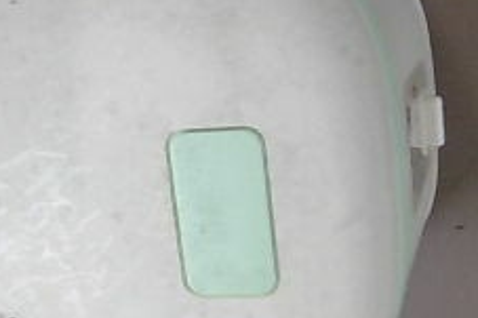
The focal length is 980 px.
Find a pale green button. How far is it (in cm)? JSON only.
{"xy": [220, 167], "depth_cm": 24.8}
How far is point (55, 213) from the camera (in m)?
0.261
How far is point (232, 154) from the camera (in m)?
0.247
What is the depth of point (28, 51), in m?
0.254
